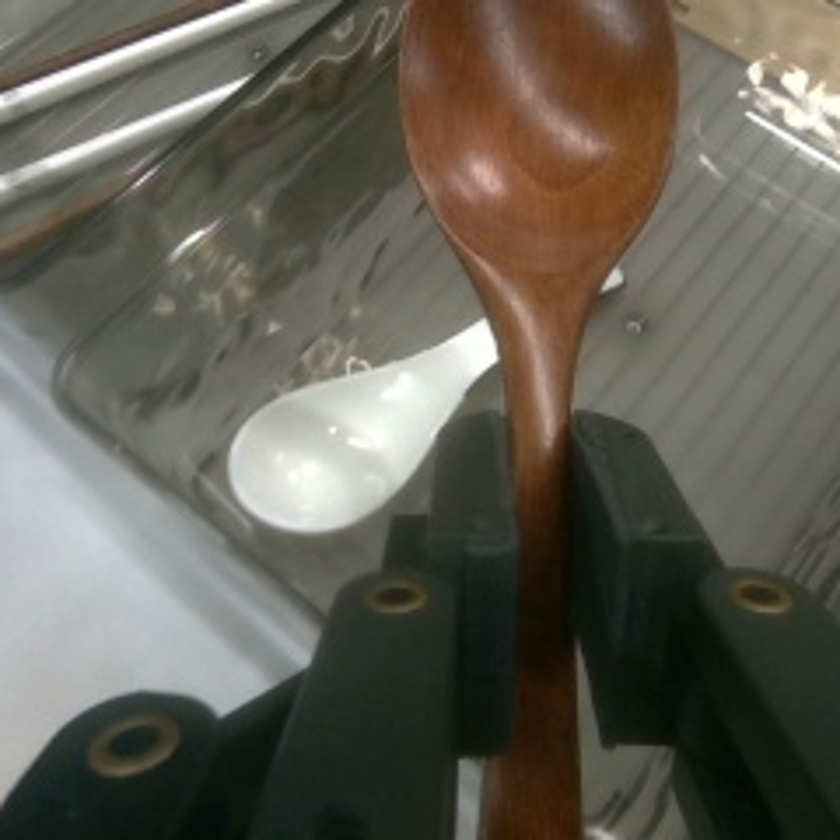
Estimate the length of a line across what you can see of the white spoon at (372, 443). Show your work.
True size: about 3.8 cm
Opposite edges: (347, 374), (392, 496)
Apparent size = sqrt((392 - 347)^2 + (496 - 374)^2) = 130 px
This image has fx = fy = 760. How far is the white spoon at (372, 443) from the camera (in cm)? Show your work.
Depth = focal length * true size / apparent size = 760 * 3.8 / 130 = 22.2 cm
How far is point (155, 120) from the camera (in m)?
0.265
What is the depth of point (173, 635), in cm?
20.8
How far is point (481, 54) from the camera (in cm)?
8.9
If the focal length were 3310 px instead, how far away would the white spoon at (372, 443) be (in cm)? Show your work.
Depth = focal length * true size / apparent size = 3310 * 3.8 / 130 = 96.8 cm
